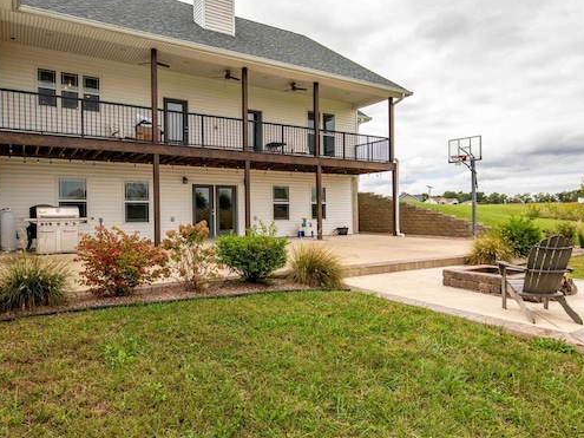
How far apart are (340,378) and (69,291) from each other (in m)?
4.09

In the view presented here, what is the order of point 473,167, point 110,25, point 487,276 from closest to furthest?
1. point 487,276
2. point 110,25
3. point 473,167

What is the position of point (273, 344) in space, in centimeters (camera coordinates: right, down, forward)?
(-17, 115, 358)

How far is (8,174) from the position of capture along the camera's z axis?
10861mm

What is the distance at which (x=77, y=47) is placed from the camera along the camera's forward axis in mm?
11061

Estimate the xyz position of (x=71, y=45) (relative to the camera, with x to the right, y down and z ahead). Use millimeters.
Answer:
(-6213, -4888, 10913)

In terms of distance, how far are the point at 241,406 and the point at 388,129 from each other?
14.6 metres

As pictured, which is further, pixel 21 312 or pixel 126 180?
pixel 126 180

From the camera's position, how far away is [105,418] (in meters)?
2.39

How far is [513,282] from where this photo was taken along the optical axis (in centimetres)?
510

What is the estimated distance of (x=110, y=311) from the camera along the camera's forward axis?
447 centimetres

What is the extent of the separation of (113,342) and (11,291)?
1823 millimetres

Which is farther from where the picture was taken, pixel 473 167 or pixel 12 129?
pixel 473 167

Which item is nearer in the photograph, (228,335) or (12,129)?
(228,335)

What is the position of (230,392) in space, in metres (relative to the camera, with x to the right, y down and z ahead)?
(-0.43, 1.21, 2.71)

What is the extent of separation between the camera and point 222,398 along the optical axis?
264 cm

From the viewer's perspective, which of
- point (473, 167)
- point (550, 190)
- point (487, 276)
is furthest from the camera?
point (550, 190)

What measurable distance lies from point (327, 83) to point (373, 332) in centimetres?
1201

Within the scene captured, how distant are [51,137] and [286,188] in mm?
8610

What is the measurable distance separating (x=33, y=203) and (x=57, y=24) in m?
4.90

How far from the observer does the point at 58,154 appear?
11039mm

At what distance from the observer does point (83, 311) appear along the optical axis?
4482 millimetres

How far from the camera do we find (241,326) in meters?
4.05
